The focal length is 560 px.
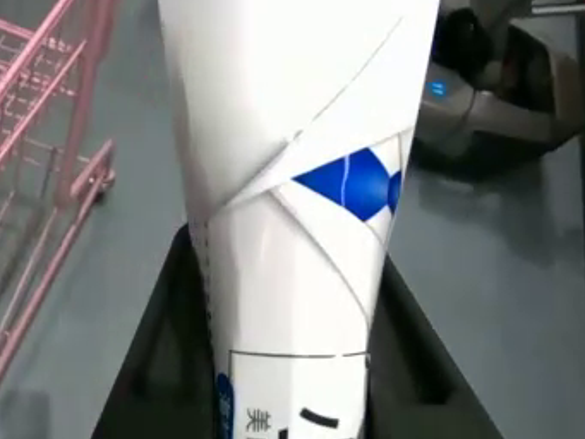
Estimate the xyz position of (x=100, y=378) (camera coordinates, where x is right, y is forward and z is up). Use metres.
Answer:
(-0.390, 1.072, -0.322)

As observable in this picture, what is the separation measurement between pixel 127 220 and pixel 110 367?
34.1 centimetres

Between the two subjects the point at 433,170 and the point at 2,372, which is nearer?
the point at 2,372

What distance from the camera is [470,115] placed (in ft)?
4.630

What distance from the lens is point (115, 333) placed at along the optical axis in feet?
3.681

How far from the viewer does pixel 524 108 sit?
161.3 centimetres

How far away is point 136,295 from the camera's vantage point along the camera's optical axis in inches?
46.45

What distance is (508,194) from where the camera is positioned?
167.8cm

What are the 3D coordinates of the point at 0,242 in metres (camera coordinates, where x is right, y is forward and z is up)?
(-0.613, 1.103, -0.048)

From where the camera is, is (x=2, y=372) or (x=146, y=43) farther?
(x=146, y=43)

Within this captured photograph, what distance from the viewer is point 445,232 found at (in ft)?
5.036

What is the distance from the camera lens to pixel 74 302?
111.3cm

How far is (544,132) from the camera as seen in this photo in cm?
149.9

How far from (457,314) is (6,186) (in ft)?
3.618

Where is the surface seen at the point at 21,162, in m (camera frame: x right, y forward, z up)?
(-0.590, 1.158, 0.124)

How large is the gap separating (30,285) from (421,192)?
3.335 ft

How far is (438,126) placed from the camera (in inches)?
55.82

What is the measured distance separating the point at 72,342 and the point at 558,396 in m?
1.152

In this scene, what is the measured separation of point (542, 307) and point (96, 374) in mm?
1142

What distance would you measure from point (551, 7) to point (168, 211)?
37.81 inches
